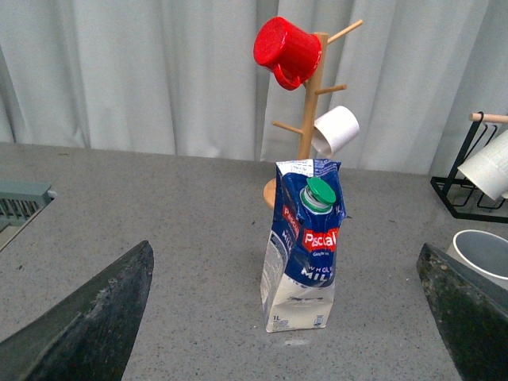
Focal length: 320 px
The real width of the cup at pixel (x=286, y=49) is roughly 9.2 cm.
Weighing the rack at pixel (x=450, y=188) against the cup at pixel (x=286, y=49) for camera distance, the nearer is the cup.
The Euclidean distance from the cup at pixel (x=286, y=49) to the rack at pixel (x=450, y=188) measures 48.7 cm.
